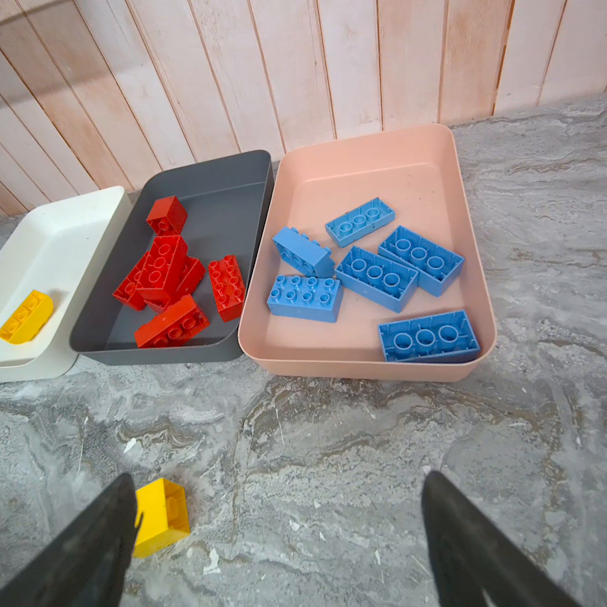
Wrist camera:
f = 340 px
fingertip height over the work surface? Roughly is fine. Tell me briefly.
The tips are 0.16 m up.
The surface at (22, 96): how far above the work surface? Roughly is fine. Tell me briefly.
Its height is 0.15 m.
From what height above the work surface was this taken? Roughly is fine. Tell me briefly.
The camera is at 0.26 m.
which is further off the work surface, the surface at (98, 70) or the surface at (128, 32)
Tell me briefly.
It's the surface at (128, 32).
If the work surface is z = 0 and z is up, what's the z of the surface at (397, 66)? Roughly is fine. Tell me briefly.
Its height is 0.06 m.
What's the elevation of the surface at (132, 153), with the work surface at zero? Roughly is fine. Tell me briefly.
It's 0.04 m up.
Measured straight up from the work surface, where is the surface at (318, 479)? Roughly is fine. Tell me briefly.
Its height is 0.00 m.
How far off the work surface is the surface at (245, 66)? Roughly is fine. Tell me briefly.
Its height is 0.11 m.
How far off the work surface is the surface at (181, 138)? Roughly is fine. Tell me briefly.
It's 0.04 m up.
